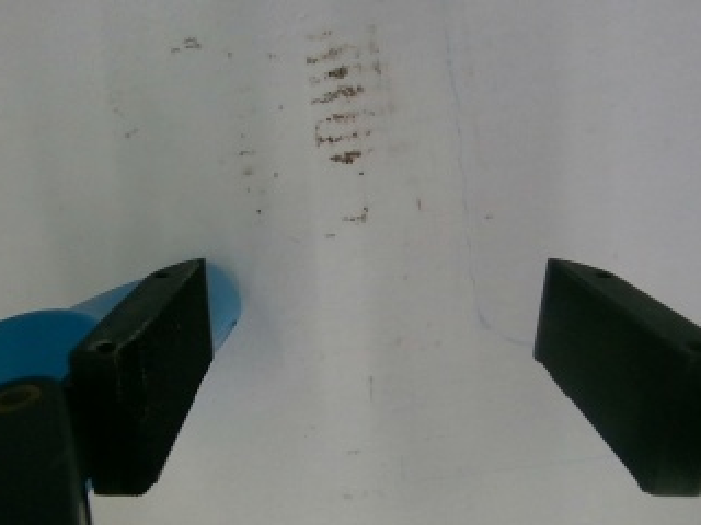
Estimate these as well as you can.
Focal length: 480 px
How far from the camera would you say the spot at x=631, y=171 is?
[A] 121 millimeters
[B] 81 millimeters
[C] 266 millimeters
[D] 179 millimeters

[C] 266 millimeters

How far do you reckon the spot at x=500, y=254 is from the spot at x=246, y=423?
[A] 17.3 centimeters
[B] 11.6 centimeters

[A] 17.3 centimeters

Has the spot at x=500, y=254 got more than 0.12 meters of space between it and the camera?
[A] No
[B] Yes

[B] Yes

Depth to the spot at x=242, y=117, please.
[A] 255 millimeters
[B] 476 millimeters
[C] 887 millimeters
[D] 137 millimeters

[A] 255 millimeters

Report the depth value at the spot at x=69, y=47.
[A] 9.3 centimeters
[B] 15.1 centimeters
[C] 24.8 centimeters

[C] 24.8 centimeters

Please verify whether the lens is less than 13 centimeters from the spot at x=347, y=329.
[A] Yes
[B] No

[B] No

